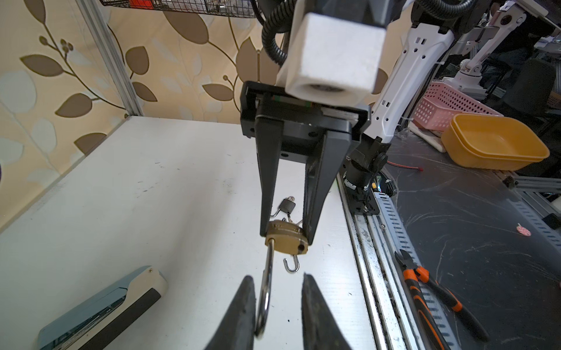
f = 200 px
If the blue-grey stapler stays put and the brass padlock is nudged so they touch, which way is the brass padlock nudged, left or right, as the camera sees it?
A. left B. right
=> A
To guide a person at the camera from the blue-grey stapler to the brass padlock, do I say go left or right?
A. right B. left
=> A
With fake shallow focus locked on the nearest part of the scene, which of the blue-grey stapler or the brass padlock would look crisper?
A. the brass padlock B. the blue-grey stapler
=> A
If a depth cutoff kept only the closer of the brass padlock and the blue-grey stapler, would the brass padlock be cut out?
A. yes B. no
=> B
